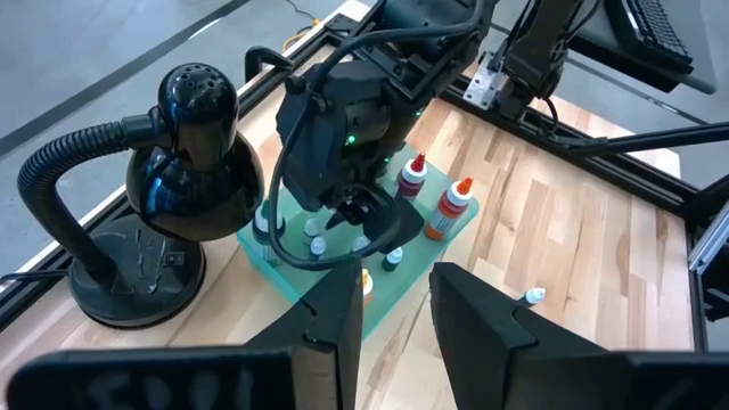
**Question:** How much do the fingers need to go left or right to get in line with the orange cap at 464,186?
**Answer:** 10.1 cm right

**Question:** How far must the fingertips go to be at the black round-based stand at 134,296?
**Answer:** 36.3 cm

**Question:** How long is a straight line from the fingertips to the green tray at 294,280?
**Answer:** 34.9 cm

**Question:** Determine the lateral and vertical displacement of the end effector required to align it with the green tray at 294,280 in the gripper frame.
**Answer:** 9.8 cm left and 17.5 cm down

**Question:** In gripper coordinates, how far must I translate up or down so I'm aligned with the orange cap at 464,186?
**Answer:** 6.7 cm down

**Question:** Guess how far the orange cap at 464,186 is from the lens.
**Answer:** 43.1 cm

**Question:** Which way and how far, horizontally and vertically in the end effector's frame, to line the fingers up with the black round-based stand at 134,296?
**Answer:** 24.5 cm left and 15.4 cm down

